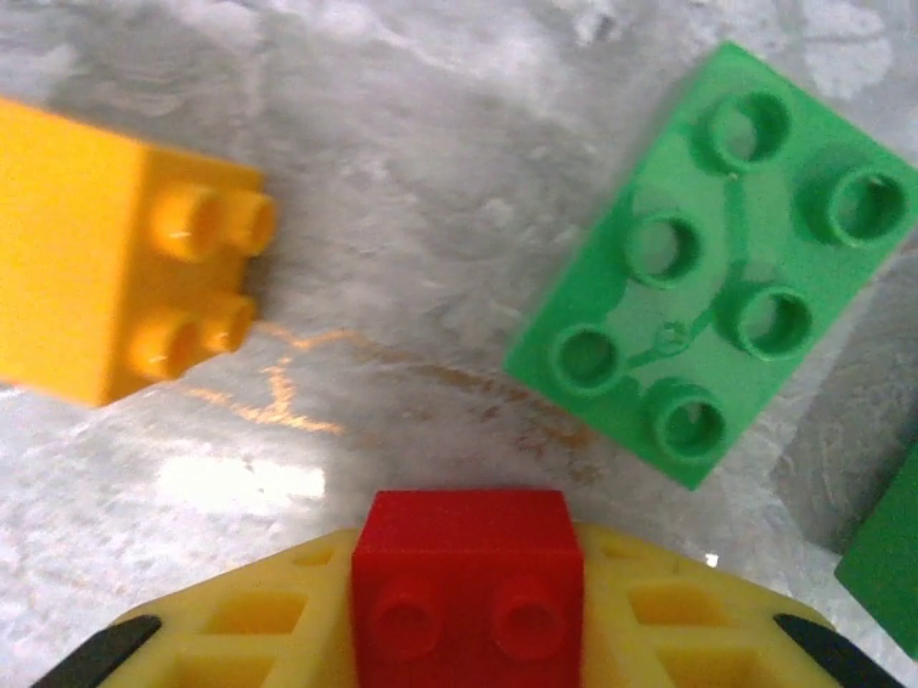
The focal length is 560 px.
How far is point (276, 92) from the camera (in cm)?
8.7
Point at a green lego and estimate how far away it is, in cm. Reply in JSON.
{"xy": [763, 208], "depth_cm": 6.7}
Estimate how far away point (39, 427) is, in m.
0.102
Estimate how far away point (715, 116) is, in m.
0.064
